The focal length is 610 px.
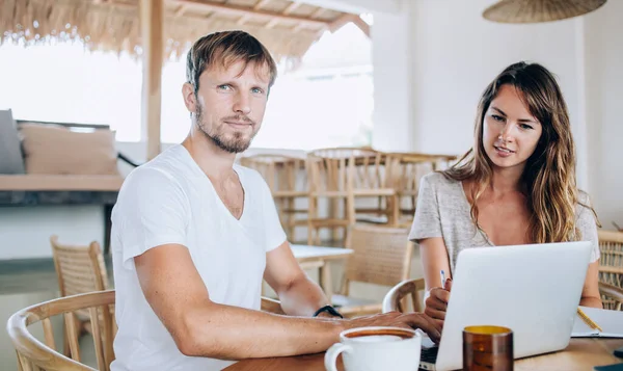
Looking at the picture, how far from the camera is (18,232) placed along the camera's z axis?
500cm

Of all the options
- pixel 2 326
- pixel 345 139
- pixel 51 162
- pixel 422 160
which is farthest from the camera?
pixel 345 139

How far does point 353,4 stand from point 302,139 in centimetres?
429

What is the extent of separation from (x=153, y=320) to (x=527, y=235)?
1006 mm

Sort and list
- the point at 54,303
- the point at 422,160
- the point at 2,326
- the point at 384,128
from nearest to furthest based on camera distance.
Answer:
the point at 54,303, the point at 2,326, the point at 422,160, the point at 384,128

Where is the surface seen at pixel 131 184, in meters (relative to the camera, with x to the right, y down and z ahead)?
(-0.34, 0.00, 1.13)

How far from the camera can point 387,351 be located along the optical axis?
687 millimetres

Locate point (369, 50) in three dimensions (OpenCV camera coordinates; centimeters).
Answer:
(107, -251, 1133)

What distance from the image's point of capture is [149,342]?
1.16m

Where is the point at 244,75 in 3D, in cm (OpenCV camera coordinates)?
(-14, -24, 131)

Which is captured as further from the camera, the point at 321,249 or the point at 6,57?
the point at 6,57

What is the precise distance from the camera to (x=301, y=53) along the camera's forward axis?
7.90 metres

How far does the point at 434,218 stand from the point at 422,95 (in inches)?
223

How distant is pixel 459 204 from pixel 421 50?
5824mm

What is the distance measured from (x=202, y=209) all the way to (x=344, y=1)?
602 cm

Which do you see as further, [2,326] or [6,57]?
[6,57]

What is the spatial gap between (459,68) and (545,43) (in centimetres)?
108

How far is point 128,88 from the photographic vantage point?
21.0 feet

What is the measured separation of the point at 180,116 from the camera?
6965 mm

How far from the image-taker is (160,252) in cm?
102

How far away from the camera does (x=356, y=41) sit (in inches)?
452

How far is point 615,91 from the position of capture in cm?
496
